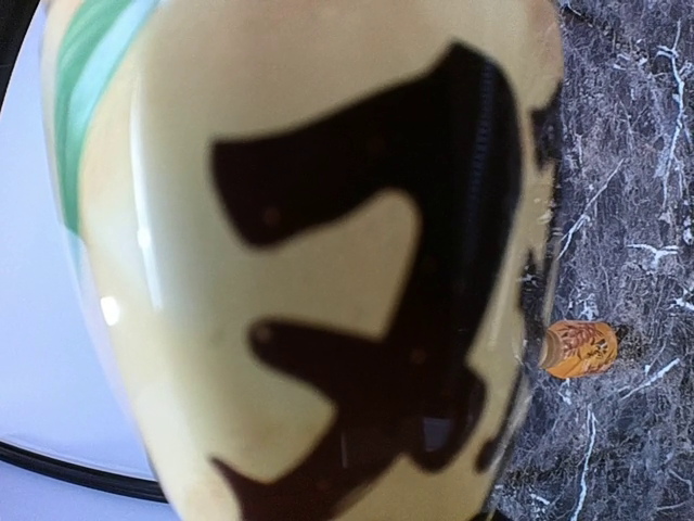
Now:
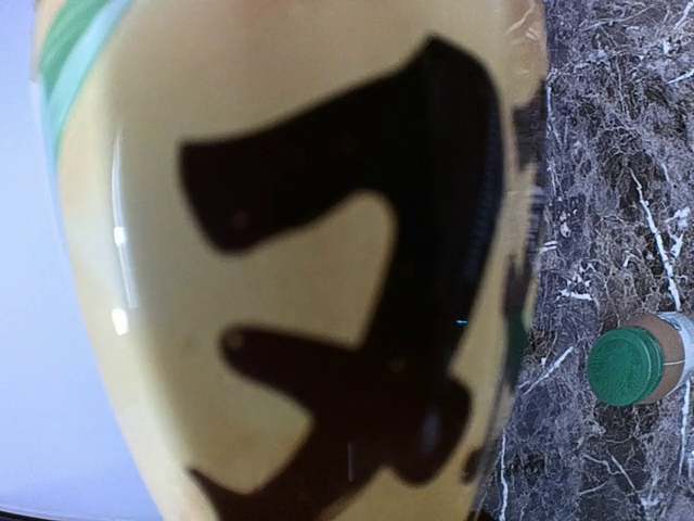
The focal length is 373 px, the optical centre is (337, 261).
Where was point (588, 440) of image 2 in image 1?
[677, 456]
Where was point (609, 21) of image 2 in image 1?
out of view
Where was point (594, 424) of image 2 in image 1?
[686, 442]
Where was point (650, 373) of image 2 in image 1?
out of view
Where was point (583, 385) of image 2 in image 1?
[683, 400]
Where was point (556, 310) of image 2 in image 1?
[668, 319]
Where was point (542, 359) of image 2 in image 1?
[646, 366]
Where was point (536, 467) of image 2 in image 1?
[619, 474]
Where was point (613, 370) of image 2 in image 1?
out of view
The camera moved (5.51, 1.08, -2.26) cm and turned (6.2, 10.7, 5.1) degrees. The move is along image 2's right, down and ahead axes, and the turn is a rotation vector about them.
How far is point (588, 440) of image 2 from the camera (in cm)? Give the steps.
Same point in image 1: (677, 456)
Lens distortion: too large to triangulate
Estimated depth ≈ 28.2 cm
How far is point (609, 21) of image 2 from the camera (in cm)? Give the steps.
Same point in image 1: out of view, so can't triangulate
Estimated depth ≈ 26.7 cm
